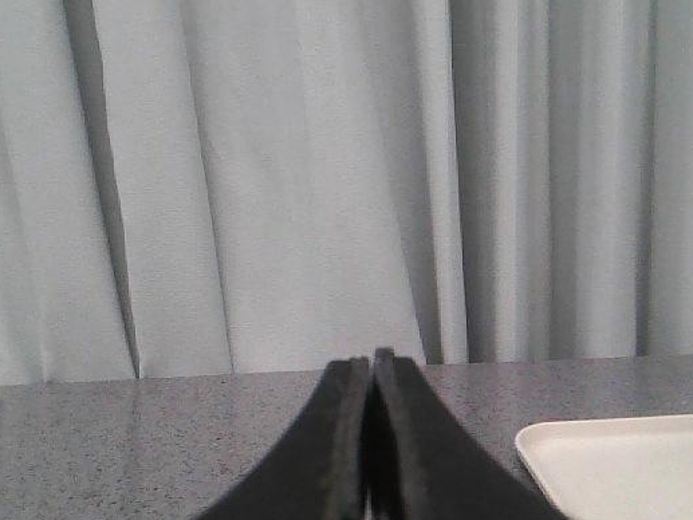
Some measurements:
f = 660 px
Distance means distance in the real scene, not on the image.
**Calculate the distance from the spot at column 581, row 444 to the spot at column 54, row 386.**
About 47.3 centimeters

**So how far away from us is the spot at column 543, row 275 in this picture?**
About 68.1 centimeters

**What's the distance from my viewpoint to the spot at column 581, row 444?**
About 44.7 centimeters

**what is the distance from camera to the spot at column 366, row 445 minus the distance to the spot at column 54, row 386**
About -53.1 centimeters

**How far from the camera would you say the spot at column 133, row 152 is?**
About 59.7 centimeters

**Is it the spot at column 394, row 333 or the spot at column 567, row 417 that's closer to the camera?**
The spot at column 567, row 417

